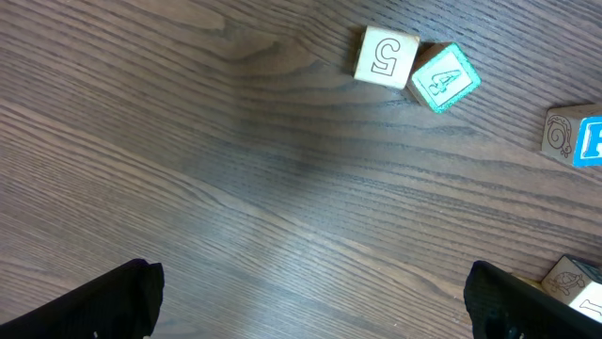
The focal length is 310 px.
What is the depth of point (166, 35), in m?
0.21
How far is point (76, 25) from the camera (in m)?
0.21
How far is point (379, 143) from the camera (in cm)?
22.3
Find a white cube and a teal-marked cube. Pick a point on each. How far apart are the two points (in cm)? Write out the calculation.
White cube: pixel (389, 46), depth ≈ 17.2 cm
Teal-marked cube: pixel (444, 79), depth ≈ 17.4 cm
Difference across the image ≈ 3.7 cm
Depth difference = 17.4 - 17.2 = 0.2 cm
Total distance = sqrt(difference across the image^2 + depth difference^2) = sqrt(3.7^2 + 0.2^2) = 3.7 cm
